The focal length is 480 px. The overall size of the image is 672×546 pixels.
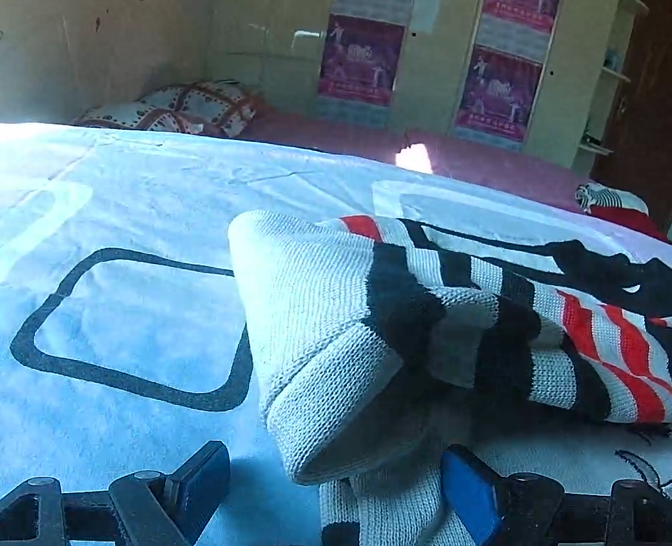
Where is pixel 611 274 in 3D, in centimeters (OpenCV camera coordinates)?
(20.8, -0.5, 32.8)

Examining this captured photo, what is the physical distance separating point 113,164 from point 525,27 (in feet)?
7.98

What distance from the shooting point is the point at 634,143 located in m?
2.76

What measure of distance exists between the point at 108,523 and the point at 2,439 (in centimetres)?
9.6

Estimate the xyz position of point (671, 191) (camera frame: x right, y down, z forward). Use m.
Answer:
(2.407, -0.678, 2.889)

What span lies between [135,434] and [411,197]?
29.8cm

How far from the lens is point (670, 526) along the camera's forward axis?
65 millimetres

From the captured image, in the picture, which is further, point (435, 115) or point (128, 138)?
point (435, 115)

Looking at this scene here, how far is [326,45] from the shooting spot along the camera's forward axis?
229.0 cm

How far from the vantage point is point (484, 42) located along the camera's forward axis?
87.46 inches

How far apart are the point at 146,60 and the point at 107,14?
13.39 inches

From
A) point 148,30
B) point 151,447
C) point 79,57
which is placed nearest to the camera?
point 151,447

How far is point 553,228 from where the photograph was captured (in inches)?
15.73

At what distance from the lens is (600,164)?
2.85 meters

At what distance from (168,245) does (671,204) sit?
3731 millimetres

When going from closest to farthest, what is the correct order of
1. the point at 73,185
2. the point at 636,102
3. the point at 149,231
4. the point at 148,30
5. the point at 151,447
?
the point at 151,447, the point at 149,231, the point at 73,185, the point at 148,30, the point at 636,102

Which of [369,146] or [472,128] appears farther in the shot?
[472,128]

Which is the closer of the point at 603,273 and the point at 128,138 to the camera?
the point at 603,273

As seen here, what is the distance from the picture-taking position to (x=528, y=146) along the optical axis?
246.8 centimetres

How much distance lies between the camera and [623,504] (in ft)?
0.24

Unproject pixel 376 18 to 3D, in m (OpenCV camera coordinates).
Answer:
(0.196, -1.290, 2.207)

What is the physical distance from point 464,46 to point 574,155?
863mm

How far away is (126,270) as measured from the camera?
9.23 inches
